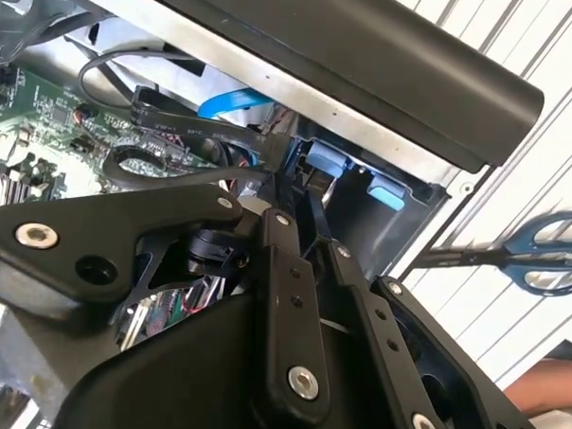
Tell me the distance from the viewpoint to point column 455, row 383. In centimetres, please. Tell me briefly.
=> The depth of point column 455, row 383 is 9.2cm.
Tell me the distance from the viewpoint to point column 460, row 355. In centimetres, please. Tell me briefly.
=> The depth of point column 460, row 355 is 10.0cm.
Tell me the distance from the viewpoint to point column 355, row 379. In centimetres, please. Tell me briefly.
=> The depth of point column 355, row 379 is 8.1cm.
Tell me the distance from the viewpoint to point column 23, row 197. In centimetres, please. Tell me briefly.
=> The depth of point column 23, row 197 is 31.8cm.
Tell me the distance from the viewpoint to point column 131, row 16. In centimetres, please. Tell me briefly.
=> The depth of point column 131, row 16 is 12.9cm.
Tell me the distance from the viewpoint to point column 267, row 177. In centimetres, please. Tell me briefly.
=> The depth of point column 267, row 177 is 16.8cm.
